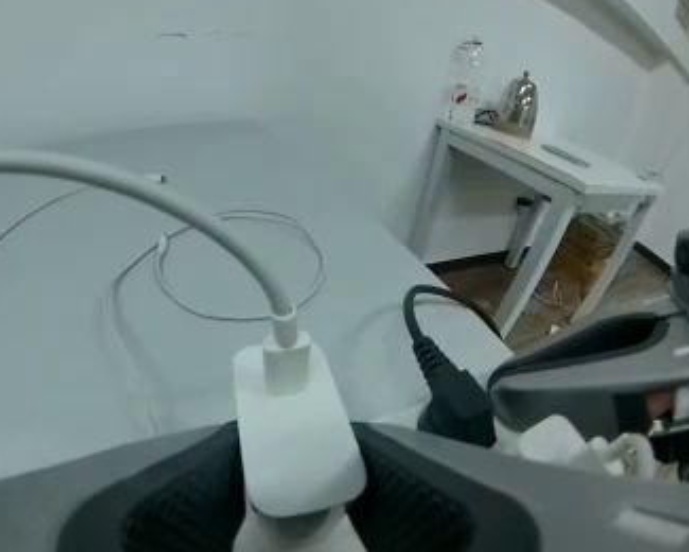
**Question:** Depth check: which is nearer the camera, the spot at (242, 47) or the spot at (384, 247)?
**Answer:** the spot at (384, 247)

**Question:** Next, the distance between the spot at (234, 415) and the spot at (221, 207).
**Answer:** 0.274 m

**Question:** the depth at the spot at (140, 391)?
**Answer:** 0.171 m

